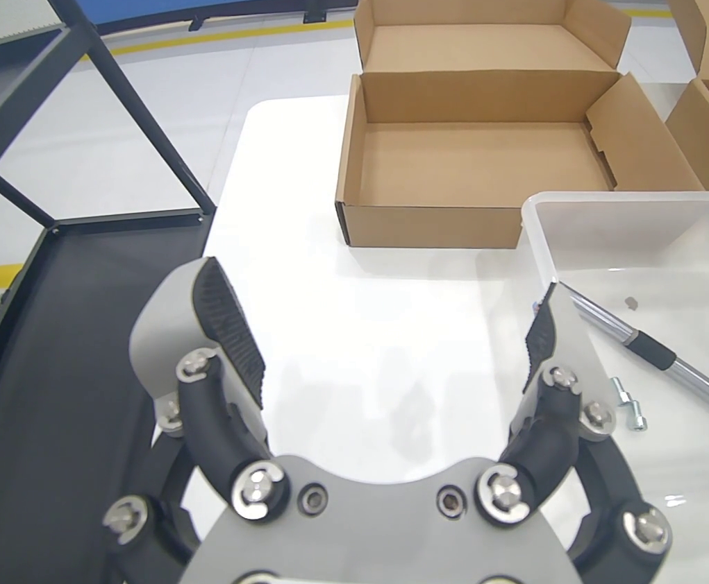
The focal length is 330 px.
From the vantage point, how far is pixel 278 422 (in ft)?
0.901

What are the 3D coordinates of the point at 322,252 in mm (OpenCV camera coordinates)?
(-32, -41, 341)

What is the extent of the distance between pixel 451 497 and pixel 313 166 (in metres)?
0.388

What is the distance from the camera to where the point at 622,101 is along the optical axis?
0.333 m

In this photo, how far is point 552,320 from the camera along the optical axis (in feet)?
0.339

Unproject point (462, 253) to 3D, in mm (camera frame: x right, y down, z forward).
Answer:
(107, -38, 326)

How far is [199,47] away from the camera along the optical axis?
1.535 m

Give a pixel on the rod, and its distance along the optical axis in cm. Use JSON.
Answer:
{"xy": [678, 365], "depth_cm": 25.5}

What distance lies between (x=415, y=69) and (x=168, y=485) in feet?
1.424

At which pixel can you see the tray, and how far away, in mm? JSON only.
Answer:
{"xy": [541, 237], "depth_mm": 225}

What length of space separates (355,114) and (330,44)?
1.486 metres

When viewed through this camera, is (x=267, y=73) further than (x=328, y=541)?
Yes

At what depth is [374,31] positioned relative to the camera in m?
0.453

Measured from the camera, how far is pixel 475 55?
0.392 metres

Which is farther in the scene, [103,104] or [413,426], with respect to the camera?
[103,104]

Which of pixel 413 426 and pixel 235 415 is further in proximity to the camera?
pixel 413 426

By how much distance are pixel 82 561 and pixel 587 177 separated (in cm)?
70.4

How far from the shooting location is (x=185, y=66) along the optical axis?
146.9cm

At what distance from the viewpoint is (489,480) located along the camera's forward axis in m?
0.063
